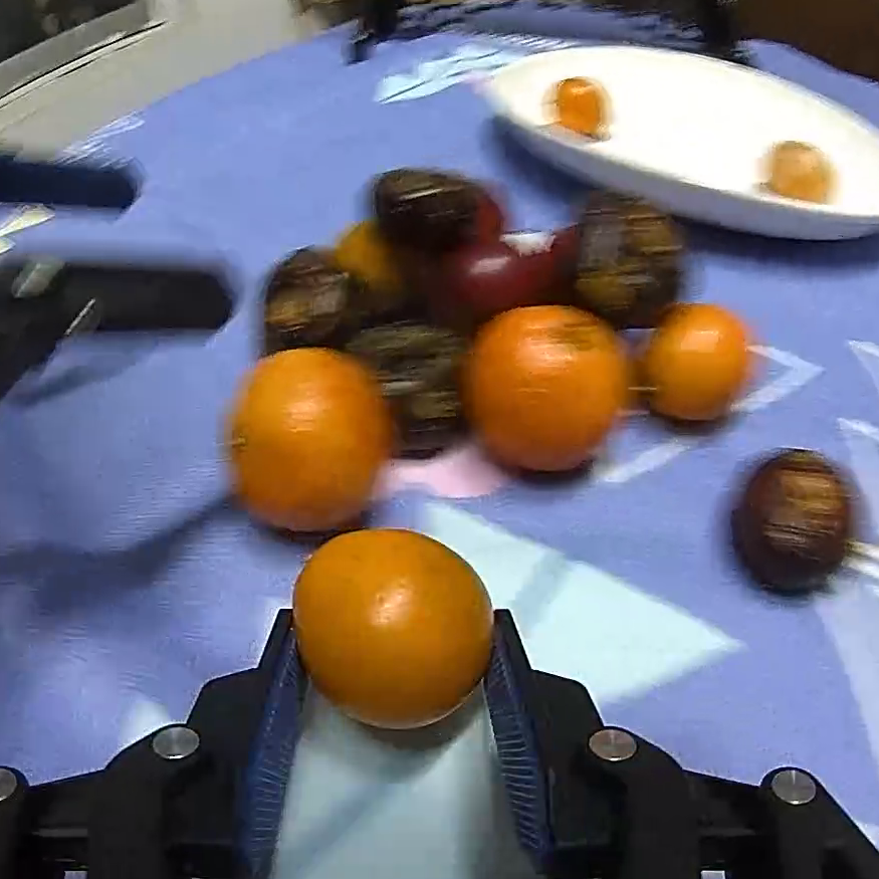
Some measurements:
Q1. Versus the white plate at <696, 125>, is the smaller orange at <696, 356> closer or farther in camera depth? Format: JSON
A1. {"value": "closer"}

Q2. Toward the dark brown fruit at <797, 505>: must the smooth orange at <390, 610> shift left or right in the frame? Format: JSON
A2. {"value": "right"}

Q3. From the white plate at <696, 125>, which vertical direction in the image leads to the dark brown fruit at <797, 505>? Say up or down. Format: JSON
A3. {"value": "down"}

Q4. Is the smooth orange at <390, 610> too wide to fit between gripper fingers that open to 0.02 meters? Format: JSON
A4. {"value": true}

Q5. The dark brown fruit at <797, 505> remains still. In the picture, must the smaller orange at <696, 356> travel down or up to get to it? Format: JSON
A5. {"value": "down"}

